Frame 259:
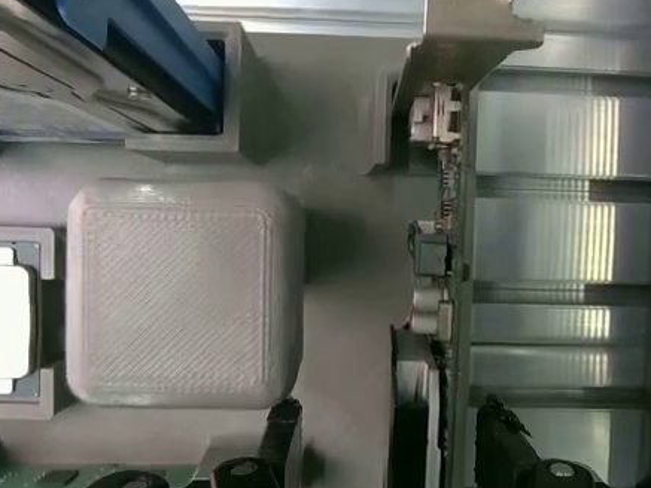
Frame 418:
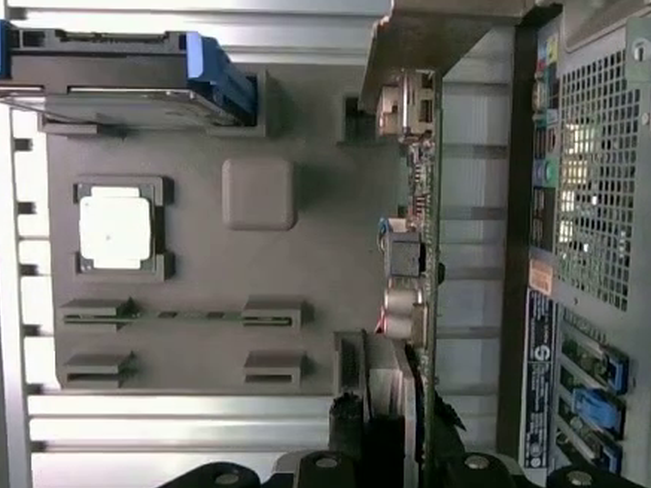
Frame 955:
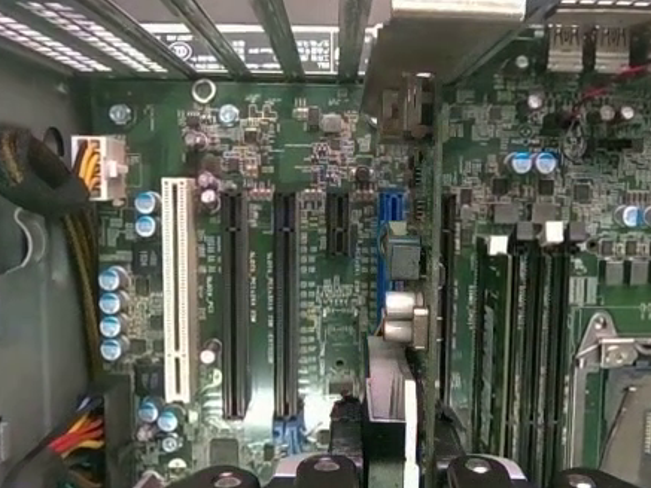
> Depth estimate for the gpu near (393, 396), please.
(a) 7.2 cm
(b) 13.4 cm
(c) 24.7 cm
b
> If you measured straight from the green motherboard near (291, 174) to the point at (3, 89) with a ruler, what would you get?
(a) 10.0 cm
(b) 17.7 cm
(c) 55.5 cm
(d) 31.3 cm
a
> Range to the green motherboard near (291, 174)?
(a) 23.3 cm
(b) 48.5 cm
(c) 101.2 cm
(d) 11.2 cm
a
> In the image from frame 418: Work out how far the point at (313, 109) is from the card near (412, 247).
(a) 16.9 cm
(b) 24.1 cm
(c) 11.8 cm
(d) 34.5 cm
b
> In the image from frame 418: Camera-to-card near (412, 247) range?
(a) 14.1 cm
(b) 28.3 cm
a
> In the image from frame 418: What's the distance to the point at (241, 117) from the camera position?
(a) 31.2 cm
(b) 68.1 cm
a
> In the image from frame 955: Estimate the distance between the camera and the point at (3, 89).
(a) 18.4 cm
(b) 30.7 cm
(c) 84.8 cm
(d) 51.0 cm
a
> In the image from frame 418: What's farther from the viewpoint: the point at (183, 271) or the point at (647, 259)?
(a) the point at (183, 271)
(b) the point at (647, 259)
a
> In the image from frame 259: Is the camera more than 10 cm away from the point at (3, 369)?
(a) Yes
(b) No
a
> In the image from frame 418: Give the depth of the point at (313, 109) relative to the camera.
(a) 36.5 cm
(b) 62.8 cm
a
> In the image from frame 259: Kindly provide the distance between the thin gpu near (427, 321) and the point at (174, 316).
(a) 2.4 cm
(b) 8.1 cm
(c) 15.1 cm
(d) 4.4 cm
b
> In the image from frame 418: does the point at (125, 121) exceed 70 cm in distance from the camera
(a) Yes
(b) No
b
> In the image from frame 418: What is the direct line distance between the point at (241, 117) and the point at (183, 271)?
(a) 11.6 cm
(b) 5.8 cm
a
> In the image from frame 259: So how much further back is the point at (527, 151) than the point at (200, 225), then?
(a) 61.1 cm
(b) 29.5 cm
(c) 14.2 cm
c
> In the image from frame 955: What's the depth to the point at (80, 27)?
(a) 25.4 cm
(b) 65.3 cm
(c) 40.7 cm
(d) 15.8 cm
d
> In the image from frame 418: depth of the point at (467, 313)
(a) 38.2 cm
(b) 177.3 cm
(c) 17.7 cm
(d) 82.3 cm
a
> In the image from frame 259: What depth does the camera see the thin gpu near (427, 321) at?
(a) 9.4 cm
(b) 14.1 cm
b
